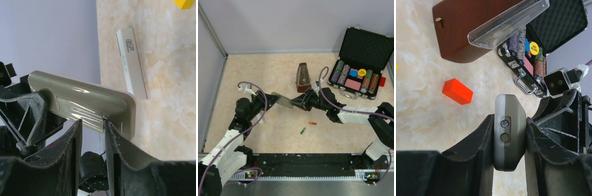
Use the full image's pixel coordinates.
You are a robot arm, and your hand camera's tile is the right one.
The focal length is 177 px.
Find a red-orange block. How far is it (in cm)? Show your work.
Location: (457, 91)
Endpoints: (444, 83), (471, 100)
Apparent span = sqrt((471 - 444)**2 + (100 - 83)**2) = 32 px
Actual span ~ 5.7 cm
Distance from the camera = focal length * actual span / apparent span = 177 * 5.7 / 32 = 31.5 cm
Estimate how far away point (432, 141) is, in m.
0.279
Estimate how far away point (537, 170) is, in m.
0.070
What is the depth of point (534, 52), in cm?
67.7
